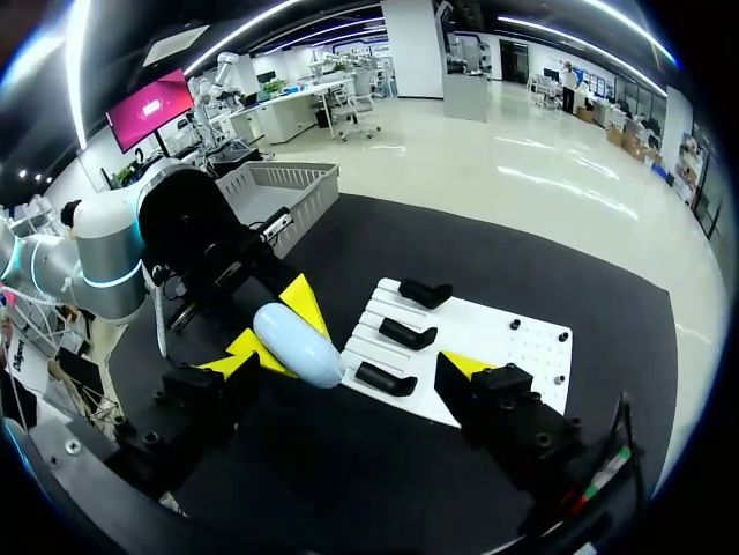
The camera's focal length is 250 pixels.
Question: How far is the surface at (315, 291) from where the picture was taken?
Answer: 362 millimeters

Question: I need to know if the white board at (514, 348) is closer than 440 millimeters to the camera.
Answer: yes

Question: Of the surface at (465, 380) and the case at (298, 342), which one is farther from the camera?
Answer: the case at (298, 342)

